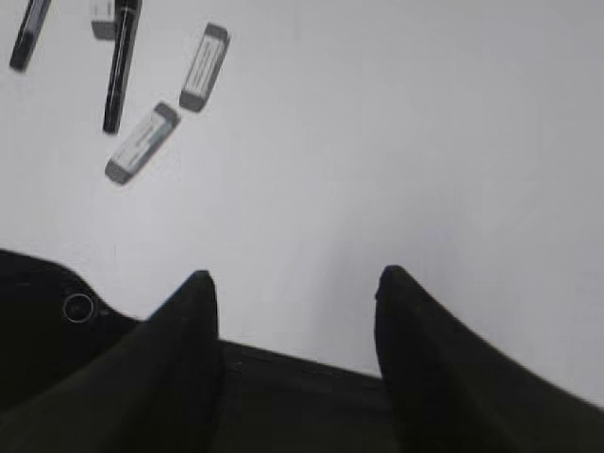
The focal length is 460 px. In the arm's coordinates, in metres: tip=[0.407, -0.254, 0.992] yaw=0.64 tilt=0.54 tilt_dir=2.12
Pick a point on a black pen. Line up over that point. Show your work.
Black pen: at (32, 23)
Spot straight below the gripper: (278, 279)
Offset right in the picture: about -0.162 m
Offset up in the picture: about 0.169 m
Picture right, in the arm's axes = (cos(yaw), sin(yaw)) = (cos(0.64), sin(0.64)) = (0.802, 0.597)
Picture up, in the arm's axes = (-sin(yaw), cos(yaw)) = (-0.597, 0.802)
Move = offset right * picture right + offset up * picture up = -0.162 * (0.802, 0.597) + 0.169 * (-0.597, 0.802) = (-0.231, 0.039) m
New position = tip + move = (0.407, -0.254) + (-0.231, 0.039) = (0.176, -0.215) m
Distance to move = sqrt((-0.231)^2 + 0.039^2) = 0.234 m
Lined up before the move (within 0.02 m)? 0.234 >= 0.02, so no
